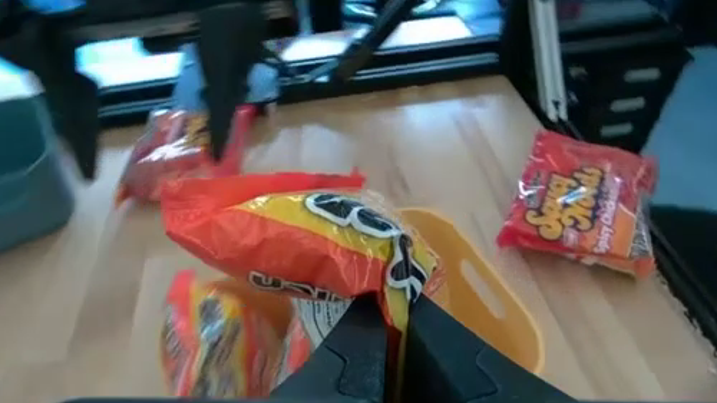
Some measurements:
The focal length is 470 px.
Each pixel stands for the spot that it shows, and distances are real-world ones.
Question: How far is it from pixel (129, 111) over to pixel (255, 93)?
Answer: That's roughly 6.3 inches.

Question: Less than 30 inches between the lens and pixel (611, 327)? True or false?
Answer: true

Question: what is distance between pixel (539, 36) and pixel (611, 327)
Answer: approx 13.1 inches

